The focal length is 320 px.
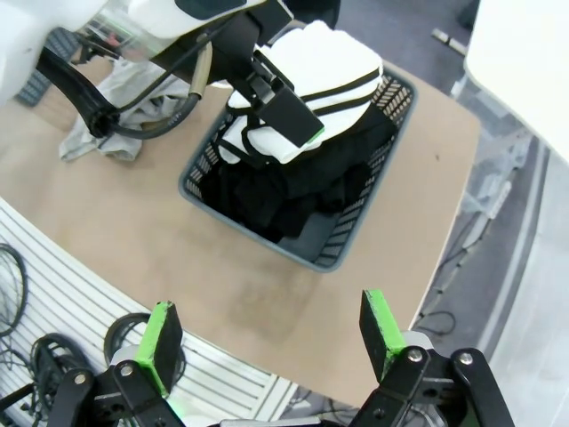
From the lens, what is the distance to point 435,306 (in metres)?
1.394

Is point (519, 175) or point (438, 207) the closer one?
point (438, 207)

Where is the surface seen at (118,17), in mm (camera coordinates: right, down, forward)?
(-81, -100, 121)

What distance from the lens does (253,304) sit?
485mm

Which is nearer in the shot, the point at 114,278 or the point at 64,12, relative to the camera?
the point at 64,12

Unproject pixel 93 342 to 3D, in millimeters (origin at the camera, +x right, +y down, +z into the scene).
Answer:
(-420, 267, 591)

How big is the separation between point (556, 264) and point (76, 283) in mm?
1885

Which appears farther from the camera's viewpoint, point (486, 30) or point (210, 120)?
point (486, 30)

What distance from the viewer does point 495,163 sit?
1.444 m

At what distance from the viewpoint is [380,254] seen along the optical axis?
507mm

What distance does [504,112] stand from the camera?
1.489 meters

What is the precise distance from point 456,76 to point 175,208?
1.805 meters

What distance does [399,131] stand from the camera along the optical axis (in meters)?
0.406

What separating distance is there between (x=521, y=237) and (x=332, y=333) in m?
1.571

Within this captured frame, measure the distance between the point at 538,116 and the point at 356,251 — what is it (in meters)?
0.597

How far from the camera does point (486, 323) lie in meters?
1.392

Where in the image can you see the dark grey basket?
(248, 226)

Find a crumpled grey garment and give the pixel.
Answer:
[86, 135]

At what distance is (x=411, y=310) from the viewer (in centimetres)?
49.7
